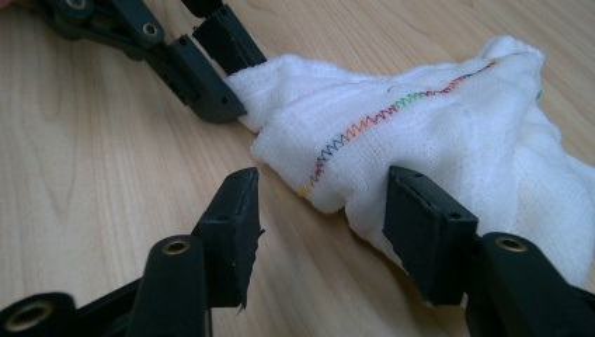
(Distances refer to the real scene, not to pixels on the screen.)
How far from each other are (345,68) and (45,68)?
0.520 feet

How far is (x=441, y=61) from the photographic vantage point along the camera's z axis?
0.652 feet

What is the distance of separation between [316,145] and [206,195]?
58mm

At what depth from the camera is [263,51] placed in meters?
0.179

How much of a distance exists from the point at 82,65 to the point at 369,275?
0.569ft

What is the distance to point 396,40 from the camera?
0.666 feet

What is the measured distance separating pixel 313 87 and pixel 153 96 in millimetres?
84

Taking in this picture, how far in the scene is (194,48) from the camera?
0.400 feet

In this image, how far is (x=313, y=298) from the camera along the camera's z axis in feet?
0.382

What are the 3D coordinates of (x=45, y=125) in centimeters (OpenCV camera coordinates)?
(-11.3, -2.0, 13.6)

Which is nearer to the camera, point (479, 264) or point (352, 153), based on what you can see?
point (479, 264)

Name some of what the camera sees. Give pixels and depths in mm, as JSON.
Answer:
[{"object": "cloth", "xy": [421, 141], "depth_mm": 96}]

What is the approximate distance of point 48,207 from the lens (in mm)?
119

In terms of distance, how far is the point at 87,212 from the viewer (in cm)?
12.0

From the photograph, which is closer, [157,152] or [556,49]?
[157,152]

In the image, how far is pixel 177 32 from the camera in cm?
17.6

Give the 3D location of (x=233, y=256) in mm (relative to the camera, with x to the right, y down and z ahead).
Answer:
(-14, 19, 68)

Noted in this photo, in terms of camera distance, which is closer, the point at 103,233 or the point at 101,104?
the point at 103,233
